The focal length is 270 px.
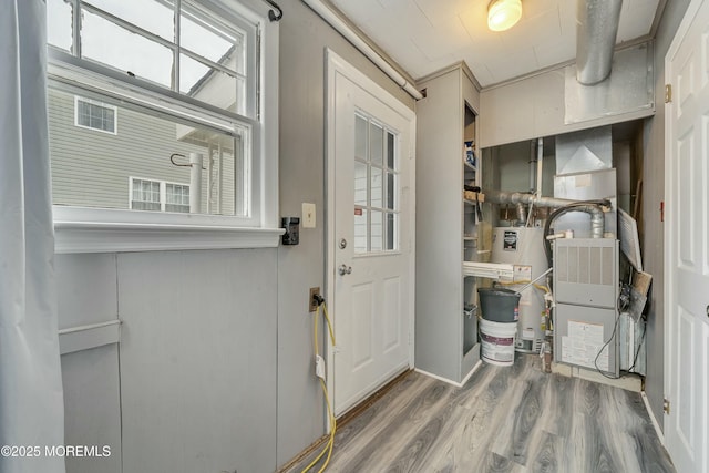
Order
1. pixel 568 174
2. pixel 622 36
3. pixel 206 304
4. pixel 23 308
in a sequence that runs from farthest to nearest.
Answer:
pixel 568 174, pixel 622 36, pixel 206 304, pixel 23 308

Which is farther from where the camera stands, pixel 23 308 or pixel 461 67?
pixel 461 67

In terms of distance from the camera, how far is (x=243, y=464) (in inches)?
47.7

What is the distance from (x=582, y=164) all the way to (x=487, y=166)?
30.7 inches

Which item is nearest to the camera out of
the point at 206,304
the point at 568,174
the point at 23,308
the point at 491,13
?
the point at 23,308

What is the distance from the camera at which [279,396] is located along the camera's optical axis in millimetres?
1351

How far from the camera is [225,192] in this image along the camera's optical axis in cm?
123

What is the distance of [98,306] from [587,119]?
10.1 ft

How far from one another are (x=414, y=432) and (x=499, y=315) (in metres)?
1.31

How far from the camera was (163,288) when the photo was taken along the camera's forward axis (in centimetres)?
98

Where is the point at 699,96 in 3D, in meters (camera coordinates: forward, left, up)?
(1.15, -1.45, 0.59)

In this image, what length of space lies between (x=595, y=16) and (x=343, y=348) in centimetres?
230

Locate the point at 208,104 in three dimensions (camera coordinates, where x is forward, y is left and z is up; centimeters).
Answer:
(113, 60, 55)

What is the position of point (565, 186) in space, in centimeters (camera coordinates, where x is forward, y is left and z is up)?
(252, -195, 46)

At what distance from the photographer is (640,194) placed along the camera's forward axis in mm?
2193

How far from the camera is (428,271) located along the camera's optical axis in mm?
2316

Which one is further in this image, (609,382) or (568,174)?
(568,174)

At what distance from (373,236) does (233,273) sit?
107 centimetres

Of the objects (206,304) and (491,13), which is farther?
(491,13)

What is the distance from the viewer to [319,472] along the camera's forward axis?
1.36 meters

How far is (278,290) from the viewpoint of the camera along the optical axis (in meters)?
1.35

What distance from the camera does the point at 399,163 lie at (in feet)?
7.25

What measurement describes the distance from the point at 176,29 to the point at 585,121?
2675 mm
